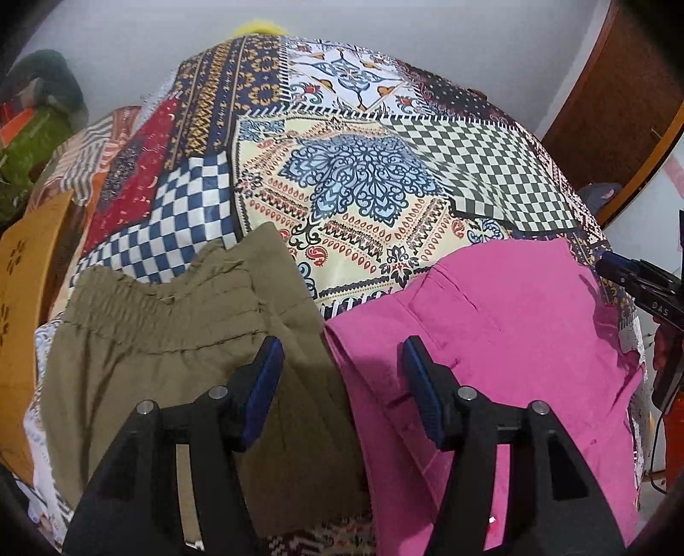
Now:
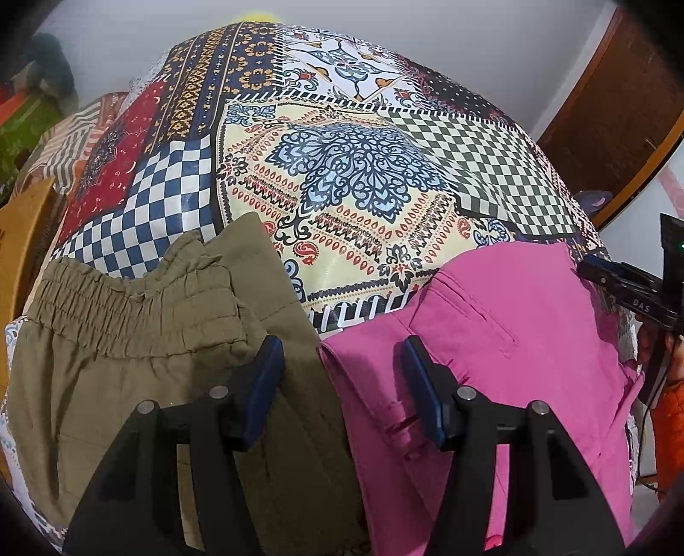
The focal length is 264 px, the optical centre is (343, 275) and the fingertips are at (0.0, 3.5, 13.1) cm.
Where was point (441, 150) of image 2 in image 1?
[441, 154]
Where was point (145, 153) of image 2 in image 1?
[166, 168]
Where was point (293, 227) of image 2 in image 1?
[305, 233]
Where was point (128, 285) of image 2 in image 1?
[158, 289]
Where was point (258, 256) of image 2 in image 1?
[276, 260]
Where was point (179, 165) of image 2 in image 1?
[199, 180]
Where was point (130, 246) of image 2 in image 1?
[157, 254]
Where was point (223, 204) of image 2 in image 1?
[242, 215]
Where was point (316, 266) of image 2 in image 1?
[326, 267]
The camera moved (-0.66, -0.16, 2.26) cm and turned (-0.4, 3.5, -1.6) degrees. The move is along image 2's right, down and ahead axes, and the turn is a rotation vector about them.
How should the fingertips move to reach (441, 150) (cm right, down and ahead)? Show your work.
In image 1: (441, 154)
Lens distortion: large, but it mostly cancels out here
Without the rotation = (441, 154) rotated by (0.4, -3.5, 1.6) degrees = (427, 157)
Shift in x = 427 − 441 = -14 px
Pixels from centre = 427 − 343 = 84 px
Depth = (focal length × move right − pixels from centre × move ahead) / shift = (264 × (-0.66) − 84 × 2.26) / (-14) = (-174.24 − 189.84) / (-14) = -364.08 / (-14) = 26.0 cm
Right of the camera ≈ 11.1 cm
Down from the camera ≈ -14.2 cm
From the fingertips = (right, down, depth) − fingertips = (11.1, -14.2, 26.0) − (0.0, 3.5, 13.1) = (11.1, -17.7, 12.9) cm
Between the fingers? no
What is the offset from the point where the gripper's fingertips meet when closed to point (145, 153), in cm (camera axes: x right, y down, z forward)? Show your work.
In image 1: (166, 168)
Lens distortion: too large to triangulate
Estimated depth ≈ 17.4 cm
Right of the camera ≈ -18.4 cm
Down from the camera ≈ -11.4 cm
From the fingertips = (right, down, depth) − fingertips = (-18.4, -11.4, 17.4) − (0.0, 3.5, 13.1) = (-18.4, -14.9, 4.3) cm
Between the fingers? no
